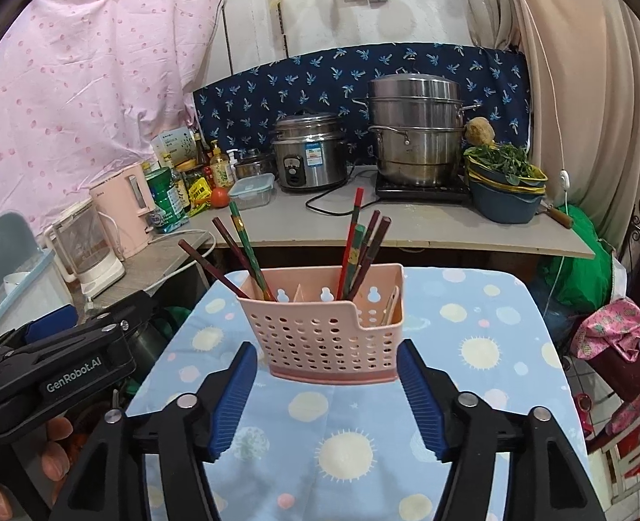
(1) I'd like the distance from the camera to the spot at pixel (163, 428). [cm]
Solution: The spot at pixel (163, 428) sits about 6.0 cm away.
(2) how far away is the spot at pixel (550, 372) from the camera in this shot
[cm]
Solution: 26.6 cm or so.
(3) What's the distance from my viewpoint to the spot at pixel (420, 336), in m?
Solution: About 0.384 m.
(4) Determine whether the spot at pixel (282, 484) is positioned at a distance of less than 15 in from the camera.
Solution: yep
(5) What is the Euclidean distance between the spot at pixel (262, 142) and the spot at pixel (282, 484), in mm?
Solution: The distance is about 1241 mm.
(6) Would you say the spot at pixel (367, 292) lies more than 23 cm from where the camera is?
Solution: yep
